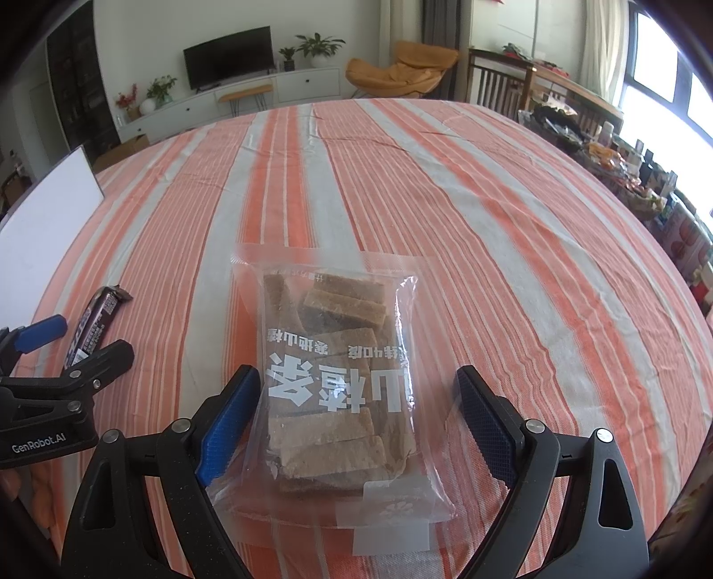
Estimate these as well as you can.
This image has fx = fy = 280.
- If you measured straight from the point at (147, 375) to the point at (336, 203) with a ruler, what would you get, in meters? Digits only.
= 0.172
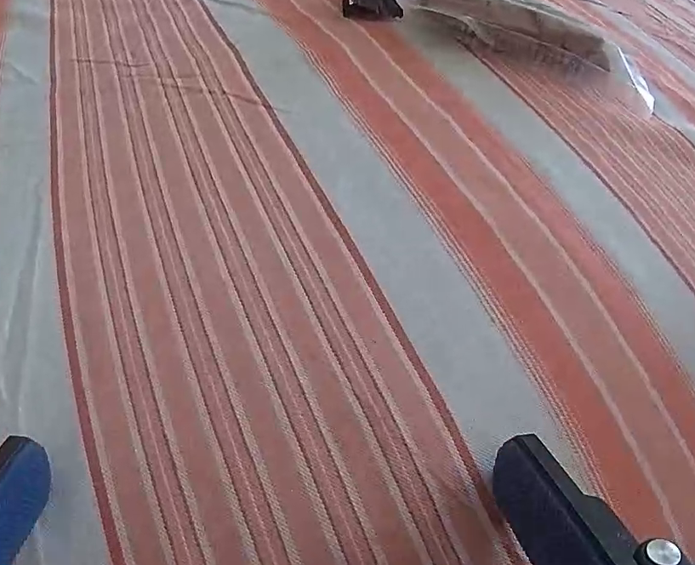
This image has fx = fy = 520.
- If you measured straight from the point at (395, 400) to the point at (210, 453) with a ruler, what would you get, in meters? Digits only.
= 0.044
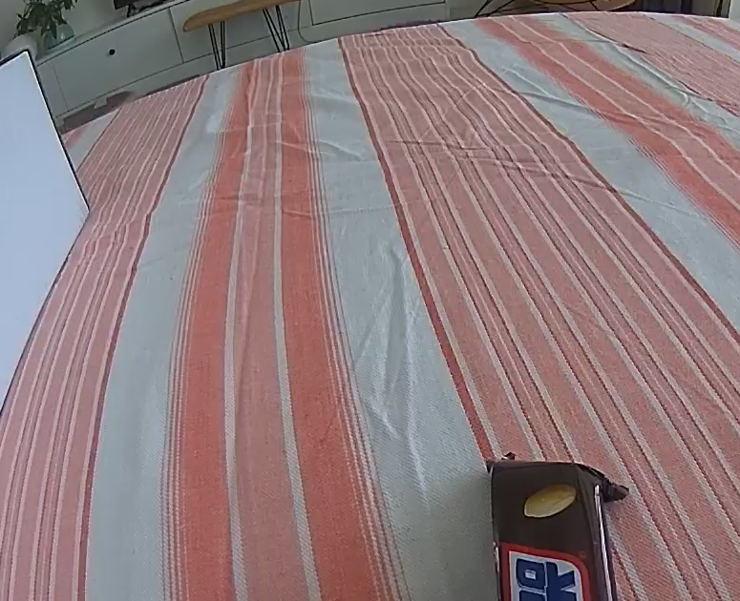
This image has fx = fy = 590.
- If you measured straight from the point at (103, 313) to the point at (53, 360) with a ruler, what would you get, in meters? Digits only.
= 0.026
